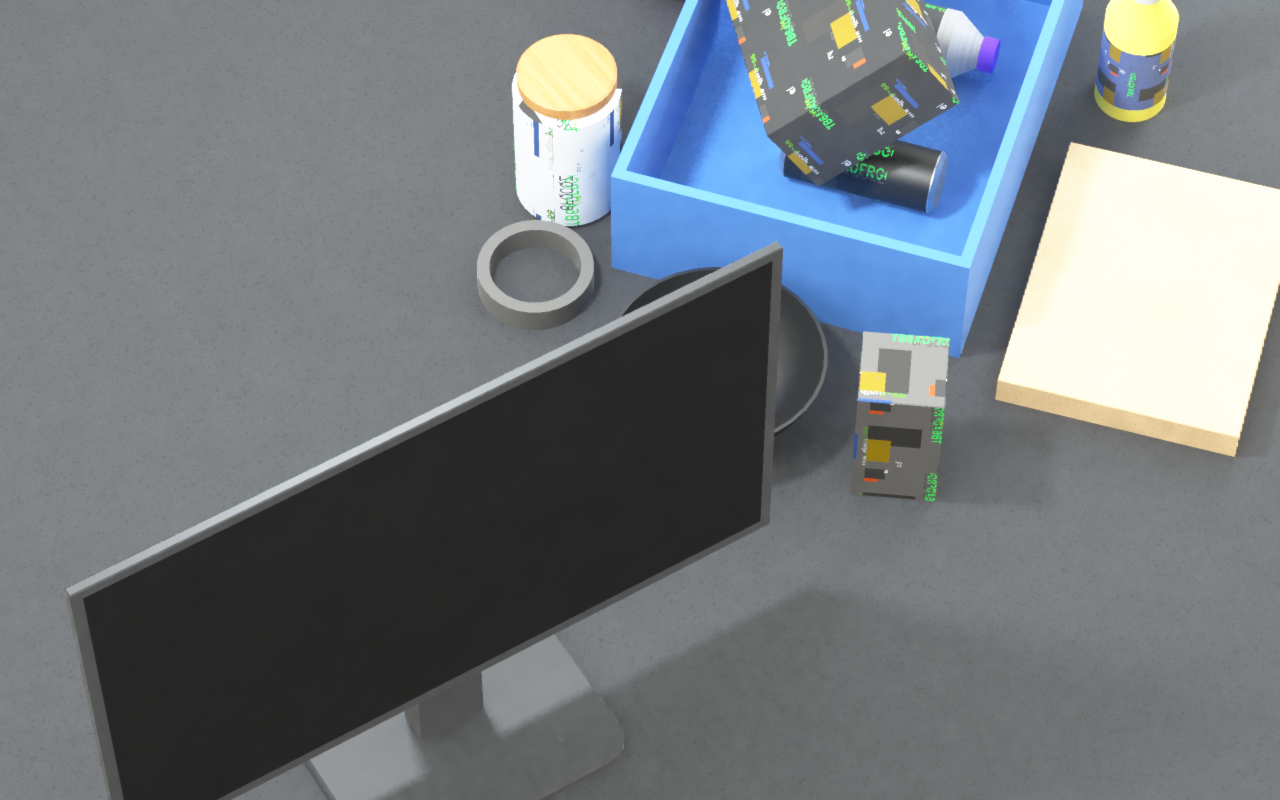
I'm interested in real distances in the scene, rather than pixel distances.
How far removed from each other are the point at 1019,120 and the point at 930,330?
0.612 ft

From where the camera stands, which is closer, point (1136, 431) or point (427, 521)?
point (427, 521)

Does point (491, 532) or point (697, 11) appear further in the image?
point (697, 11)

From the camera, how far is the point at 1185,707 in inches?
121.79

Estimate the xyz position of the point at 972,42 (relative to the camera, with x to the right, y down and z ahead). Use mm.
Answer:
(283, -304, 3421)

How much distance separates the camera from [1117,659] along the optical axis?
3119mm

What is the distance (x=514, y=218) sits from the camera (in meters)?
3.373

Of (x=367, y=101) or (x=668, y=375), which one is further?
(x=367, y=101)

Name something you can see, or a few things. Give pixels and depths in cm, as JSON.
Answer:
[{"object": "monitor", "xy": [442, 573], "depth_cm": 288.2}, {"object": "jar", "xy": [566, 128], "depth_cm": 325.8}]

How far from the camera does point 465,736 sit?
10.058ft

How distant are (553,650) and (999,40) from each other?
0.701 meters

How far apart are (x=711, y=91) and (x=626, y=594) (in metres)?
0.577

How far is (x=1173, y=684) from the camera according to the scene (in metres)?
3.106

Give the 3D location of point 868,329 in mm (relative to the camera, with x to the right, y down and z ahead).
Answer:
(187, -58, 3297)

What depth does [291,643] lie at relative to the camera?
283.9cm

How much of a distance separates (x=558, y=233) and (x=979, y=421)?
0.384 metres

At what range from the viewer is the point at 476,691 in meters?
3.055

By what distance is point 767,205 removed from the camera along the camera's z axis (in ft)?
11.081
